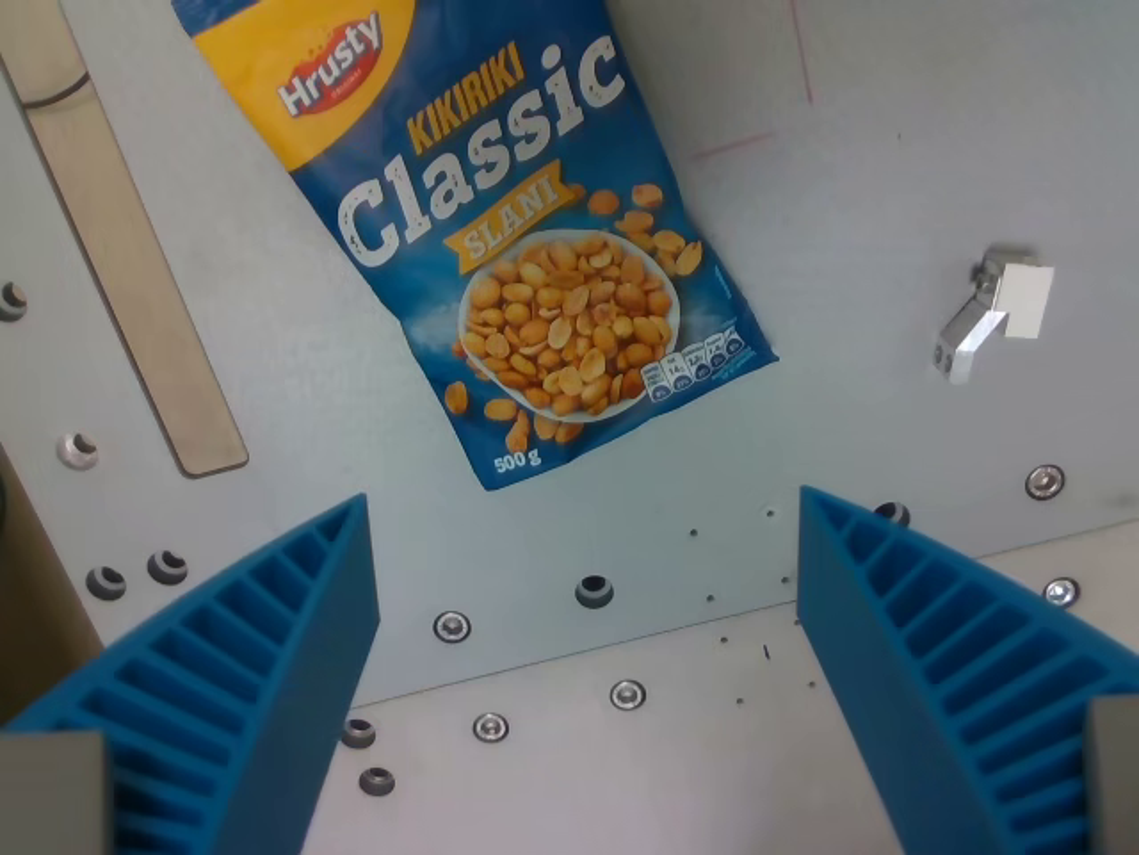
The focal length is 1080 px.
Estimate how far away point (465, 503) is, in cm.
49.3
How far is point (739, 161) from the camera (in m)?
0.434
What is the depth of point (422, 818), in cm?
56.2
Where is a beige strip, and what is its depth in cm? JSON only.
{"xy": [123, 268], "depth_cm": 44.8}
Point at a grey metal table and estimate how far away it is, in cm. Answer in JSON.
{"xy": [853, 357], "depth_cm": 46.9}
